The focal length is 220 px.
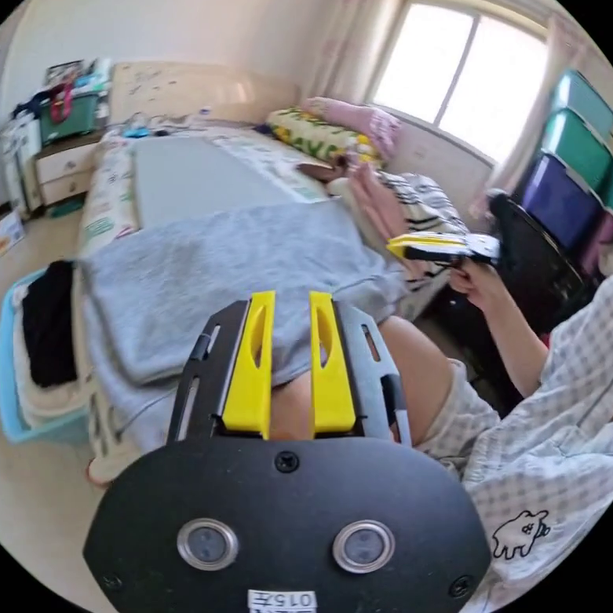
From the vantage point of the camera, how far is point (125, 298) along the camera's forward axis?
0.236 meters

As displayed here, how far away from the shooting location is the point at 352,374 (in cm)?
7.7

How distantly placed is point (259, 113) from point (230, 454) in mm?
2713

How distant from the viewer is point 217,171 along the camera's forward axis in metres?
0.665

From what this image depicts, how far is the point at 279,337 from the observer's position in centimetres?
25.2

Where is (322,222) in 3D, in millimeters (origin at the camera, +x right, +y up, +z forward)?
(37, 188, 471)

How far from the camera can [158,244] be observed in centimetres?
29.5

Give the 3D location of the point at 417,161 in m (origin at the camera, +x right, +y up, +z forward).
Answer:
(0.936, 1.158, 1.424)

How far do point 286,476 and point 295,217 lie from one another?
48.1 centimetres

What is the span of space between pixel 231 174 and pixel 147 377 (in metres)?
0.724

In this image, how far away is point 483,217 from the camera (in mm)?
1140

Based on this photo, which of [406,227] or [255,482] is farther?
[406,227]

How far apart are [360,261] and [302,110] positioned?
1904mm

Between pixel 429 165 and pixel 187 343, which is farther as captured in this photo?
pixel 429 165

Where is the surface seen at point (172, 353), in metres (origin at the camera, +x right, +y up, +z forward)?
(-0.149, -0.055, 0.216)

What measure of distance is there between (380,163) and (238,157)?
1.193 m

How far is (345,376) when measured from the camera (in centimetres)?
7.7

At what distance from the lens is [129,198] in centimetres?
44.5

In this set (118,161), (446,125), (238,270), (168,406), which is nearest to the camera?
(168,406)

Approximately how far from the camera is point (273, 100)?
5.618ft

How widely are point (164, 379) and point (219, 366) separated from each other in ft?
0.618

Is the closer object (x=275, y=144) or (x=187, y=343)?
(x=187, y=343)

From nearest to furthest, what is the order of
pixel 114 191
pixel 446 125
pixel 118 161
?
1. pixel 114 191
2. pixel 118 161
3. pixel 446 125
